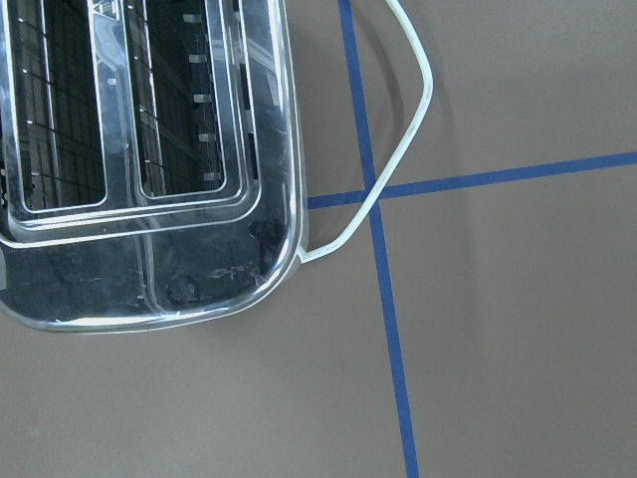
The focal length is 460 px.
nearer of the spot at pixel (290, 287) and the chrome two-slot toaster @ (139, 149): the chrome two-slot toaster @ (139, 149)
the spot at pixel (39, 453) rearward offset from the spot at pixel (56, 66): 13.6 centimetres
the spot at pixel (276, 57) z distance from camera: 20.8 centimetres
